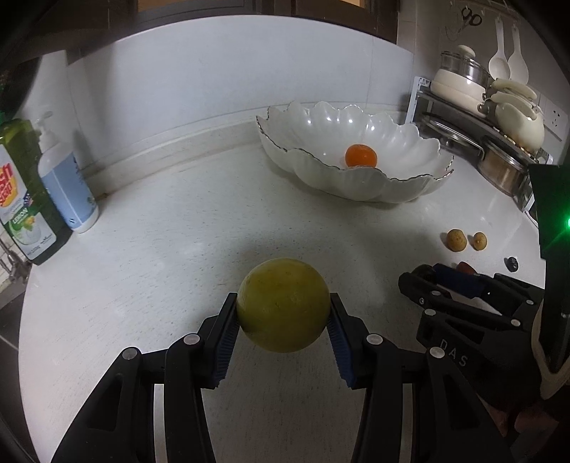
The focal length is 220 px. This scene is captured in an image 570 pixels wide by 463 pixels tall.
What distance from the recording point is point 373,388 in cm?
5.0

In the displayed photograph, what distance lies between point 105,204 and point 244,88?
298 mm

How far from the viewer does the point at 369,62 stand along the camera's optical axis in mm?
346

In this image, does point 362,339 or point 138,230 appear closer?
point 362,339

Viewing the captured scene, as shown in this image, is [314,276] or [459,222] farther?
[459,222]

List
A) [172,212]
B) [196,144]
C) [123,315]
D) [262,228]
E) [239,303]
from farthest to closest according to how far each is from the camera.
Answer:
[196,144], [172,212], [262,228], [123,315], [239,303]

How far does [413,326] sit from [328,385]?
3.32 inches

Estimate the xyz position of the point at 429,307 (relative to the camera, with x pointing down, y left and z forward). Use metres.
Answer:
(0.041, -0.092, 0.111)

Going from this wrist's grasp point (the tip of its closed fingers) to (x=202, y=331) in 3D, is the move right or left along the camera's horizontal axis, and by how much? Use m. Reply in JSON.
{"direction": "left", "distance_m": 0.033}

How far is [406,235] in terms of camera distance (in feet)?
0.704

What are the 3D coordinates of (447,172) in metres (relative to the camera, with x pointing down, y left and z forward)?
(-0.085, -0.202, 0.203)

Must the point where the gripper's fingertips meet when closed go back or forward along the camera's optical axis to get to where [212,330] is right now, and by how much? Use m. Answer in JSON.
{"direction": "back", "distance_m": 0.051}

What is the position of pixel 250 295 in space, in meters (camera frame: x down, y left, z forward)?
(0.023, 0.014, 0.092)

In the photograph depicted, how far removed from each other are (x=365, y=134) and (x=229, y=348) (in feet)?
1.321

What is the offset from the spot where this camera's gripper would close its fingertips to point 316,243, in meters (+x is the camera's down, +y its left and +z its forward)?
(-0.034, -0.033, 0.078)

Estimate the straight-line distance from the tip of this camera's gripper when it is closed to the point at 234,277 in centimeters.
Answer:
6.6

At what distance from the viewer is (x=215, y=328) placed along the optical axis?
0.081 meters

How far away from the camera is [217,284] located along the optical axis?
0.580 feet

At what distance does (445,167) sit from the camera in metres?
0.217

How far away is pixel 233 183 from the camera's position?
0.277 m

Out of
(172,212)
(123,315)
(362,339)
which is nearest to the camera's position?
(362,339)

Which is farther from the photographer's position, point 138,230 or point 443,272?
point 138,230

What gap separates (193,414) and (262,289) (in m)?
0.058

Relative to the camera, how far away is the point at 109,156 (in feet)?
0.839

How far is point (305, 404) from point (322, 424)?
0.064ft

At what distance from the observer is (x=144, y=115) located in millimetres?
248

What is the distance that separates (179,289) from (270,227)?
10.7cm
